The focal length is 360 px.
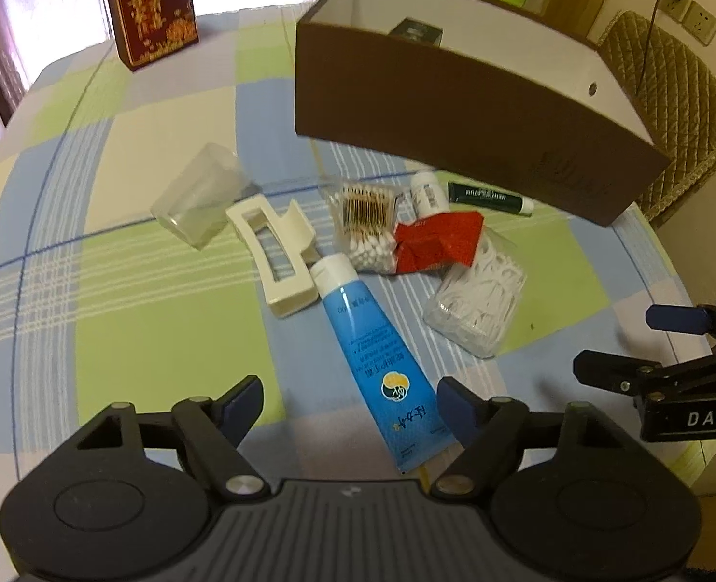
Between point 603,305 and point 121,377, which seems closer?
point 121,377

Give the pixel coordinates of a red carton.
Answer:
(153, 20)

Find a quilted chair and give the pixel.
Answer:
[677,101]

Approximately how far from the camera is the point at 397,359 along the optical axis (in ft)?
0.69

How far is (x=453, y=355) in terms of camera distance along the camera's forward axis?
237 millimetres

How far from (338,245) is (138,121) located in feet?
0.89

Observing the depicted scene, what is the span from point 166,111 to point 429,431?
0.39 metres

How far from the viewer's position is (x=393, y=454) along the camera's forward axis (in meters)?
0.20

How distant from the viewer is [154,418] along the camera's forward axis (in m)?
0.08

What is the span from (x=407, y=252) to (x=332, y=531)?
21.5 centimetres

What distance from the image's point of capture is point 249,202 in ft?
0.79

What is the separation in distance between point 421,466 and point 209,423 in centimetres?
15.7

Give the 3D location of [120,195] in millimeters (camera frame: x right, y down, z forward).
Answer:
(-209, -85, 259)

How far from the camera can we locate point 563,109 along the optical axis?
21.8 centimetres

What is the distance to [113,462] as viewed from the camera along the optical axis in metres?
0.06

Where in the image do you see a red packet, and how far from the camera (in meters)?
(435,241), 0.234 meters

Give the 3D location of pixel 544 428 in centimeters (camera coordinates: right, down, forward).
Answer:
(5.0, 3.6, 8.1)

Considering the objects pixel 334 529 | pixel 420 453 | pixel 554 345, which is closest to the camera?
pixel 334 529

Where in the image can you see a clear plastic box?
(204,195)

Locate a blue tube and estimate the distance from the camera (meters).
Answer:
(378, 362), 0.210 meters

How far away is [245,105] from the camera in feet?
1.06

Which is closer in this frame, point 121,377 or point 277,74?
point 121,377

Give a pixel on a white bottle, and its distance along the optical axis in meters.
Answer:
(428, 191), 0.269 meters
